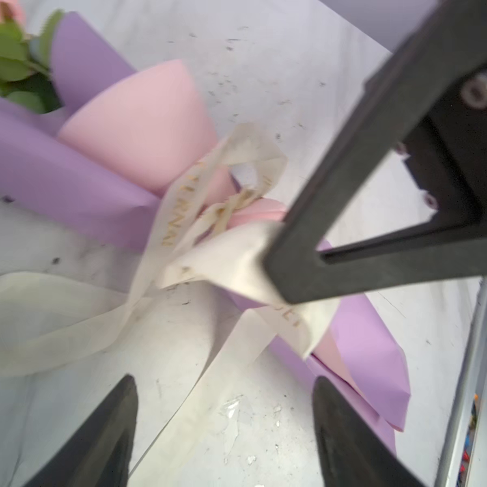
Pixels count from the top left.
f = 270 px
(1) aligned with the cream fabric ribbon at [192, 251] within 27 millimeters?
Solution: No.
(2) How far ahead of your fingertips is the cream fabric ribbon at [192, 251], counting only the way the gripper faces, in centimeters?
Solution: About 2.2 centimeters.
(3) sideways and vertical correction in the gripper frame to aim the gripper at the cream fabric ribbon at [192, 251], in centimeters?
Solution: Left 1.1 centimeters, then up 4.2 centimeters.
